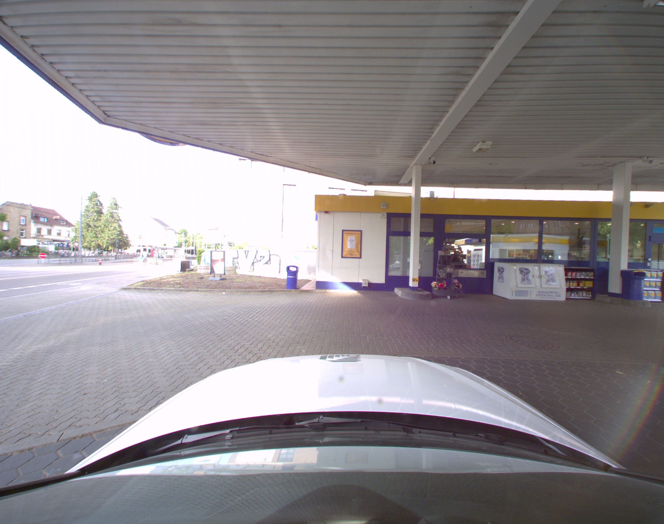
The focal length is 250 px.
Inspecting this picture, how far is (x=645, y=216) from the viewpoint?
8.89 metres

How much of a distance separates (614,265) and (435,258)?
18.8 ft

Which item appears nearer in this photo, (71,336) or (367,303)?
(71,336)

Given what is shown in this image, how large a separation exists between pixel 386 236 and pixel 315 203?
9.68ft

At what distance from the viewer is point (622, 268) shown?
26.9ft

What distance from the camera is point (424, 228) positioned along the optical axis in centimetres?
936

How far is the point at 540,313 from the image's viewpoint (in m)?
6.56

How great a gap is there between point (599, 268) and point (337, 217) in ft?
32.0

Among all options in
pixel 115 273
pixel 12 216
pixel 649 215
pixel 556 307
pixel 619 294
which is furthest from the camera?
pixel 12 216

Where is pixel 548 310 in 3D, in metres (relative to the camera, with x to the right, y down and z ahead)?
(5.82, 1.36, 6.84)

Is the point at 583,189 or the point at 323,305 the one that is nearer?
the point at 323,305

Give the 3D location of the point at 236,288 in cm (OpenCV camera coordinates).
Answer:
(-405, 111, 1002)

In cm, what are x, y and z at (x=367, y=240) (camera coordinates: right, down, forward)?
(117, -74, 932)

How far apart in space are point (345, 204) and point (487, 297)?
5.92 m

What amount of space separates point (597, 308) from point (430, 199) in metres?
5.74

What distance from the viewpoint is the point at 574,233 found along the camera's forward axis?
44.8 ft

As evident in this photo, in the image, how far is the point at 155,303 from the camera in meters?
7.93

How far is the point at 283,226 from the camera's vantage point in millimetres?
39967

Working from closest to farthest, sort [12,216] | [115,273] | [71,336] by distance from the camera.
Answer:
[71,336]
[115,273]
[12,216]

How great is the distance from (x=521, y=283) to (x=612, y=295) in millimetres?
3207

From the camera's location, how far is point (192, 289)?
994 centimetres

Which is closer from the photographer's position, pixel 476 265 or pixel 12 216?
pixel 476 265

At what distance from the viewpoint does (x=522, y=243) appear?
13728mm
